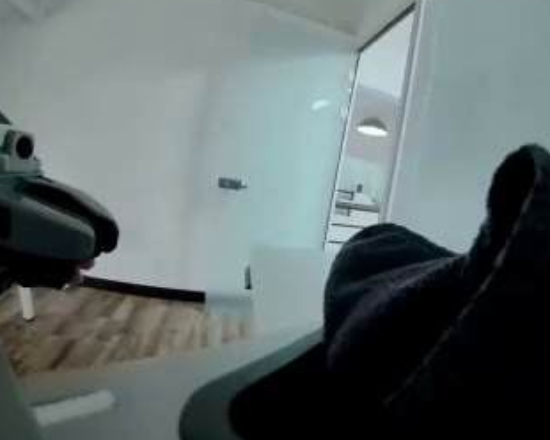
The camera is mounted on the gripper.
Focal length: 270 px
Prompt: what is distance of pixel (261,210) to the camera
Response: 2.1 metres

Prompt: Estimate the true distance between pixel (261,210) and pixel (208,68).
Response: 1.1 metres

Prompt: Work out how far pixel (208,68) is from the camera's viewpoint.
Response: 1.9 metres

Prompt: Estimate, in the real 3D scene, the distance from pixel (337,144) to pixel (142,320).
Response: 2.0 metres

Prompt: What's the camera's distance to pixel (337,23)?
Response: 1.9 metres

